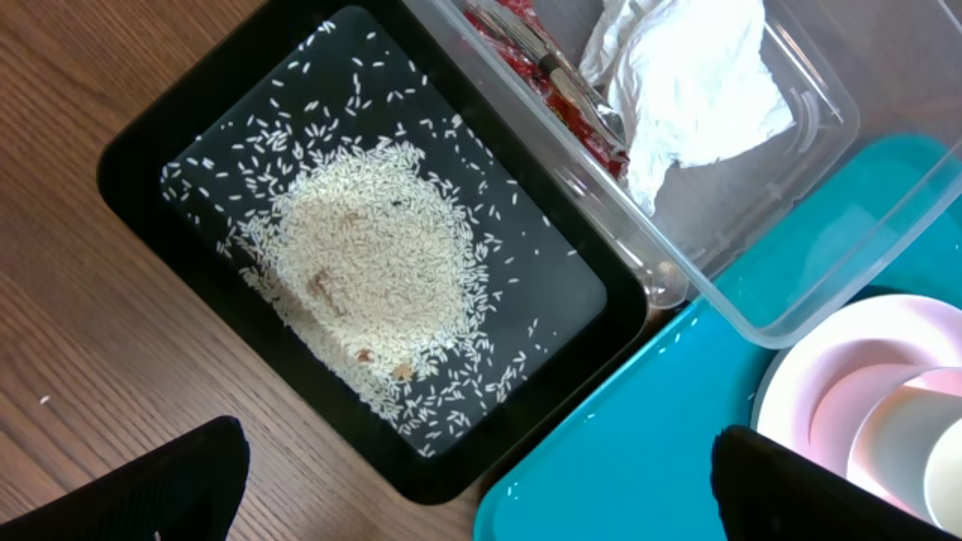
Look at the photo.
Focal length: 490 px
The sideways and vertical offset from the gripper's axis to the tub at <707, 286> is 12 centimetres right and 5 centimetres down.
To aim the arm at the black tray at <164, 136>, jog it 18 centimetres left and 2 centimetres up.
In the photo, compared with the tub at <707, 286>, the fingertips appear lower.
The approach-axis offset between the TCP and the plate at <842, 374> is 20 centimetres.
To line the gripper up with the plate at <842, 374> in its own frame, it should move 25 centimetres right and 14 centimetres down.
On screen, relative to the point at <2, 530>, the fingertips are higher.
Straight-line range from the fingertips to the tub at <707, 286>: 22 centimetres.
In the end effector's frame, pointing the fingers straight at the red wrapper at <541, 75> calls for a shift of 3 centimetres right and 5 centimetres up.
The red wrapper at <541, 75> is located 23 centimetres from the end effector's fingertips.
